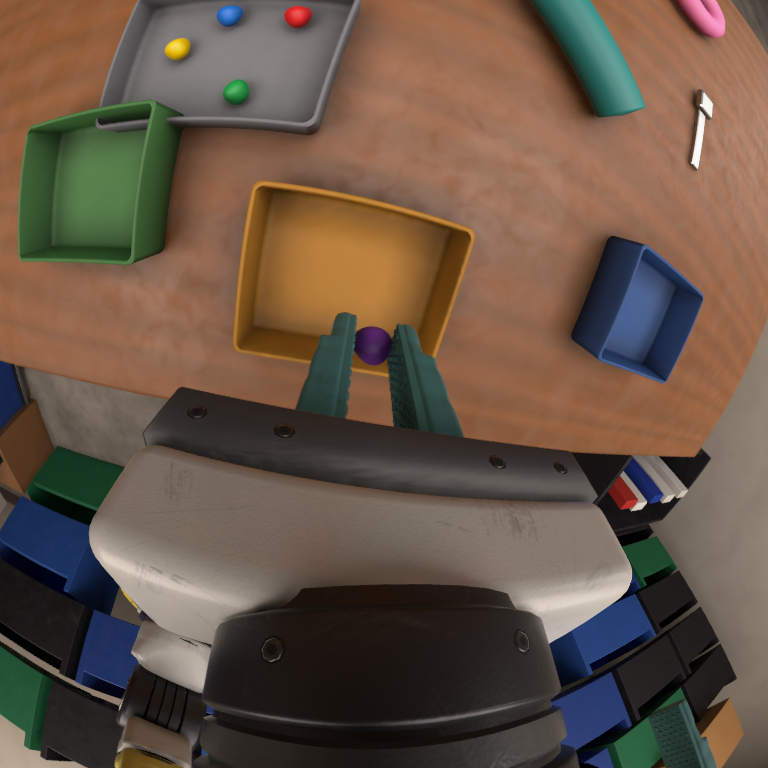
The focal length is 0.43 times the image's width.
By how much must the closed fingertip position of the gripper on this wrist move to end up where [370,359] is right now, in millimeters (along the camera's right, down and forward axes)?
(-1, 13, -7)

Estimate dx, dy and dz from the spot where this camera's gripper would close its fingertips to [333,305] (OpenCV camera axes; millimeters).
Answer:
(-38, -43, 96)

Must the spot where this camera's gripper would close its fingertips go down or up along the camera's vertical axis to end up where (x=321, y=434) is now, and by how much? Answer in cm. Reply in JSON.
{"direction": "down", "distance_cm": 3.7}

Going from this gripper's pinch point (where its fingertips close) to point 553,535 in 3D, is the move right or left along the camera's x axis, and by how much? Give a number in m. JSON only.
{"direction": "right", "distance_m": 0.041}

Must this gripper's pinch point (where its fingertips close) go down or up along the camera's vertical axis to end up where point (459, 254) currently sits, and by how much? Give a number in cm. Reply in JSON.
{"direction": "up", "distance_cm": 7.2}

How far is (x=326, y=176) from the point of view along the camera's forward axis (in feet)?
0.74

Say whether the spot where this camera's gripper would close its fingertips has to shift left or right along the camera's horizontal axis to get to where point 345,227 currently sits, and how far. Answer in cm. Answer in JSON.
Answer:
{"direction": "left", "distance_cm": 2.5}

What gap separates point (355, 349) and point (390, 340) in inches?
0.78

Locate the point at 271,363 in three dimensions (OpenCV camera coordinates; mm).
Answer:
(-109, -20, 304)

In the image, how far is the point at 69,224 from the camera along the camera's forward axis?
189 millimetres

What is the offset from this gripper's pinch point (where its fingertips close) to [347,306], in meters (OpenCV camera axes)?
(-0.026, -0.042, 0.098)

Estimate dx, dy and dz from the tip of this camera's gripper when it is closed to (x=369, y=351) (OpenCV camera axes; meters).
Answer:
(-0.001, 0.009, -0.011)

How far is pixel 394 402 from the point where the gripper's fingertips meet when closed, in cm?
5.5

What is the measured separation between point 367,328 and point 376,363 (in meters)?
0.02

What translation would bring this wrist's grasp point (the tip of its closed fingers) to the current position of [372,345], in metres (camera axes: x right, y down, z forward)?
(0.000, 0.005, -0.011)

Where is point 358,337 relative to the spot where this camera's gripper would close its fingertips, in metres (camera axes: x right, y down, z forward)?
(-0.007, 0.001, -0.008)

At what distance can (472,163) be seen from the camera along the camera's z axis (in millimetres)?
230

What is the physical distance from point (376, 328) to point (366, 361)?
0.062 ft

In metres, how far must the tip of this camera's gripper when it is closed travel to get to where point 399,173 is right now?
0.15

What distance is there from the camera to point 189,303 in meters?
0.26
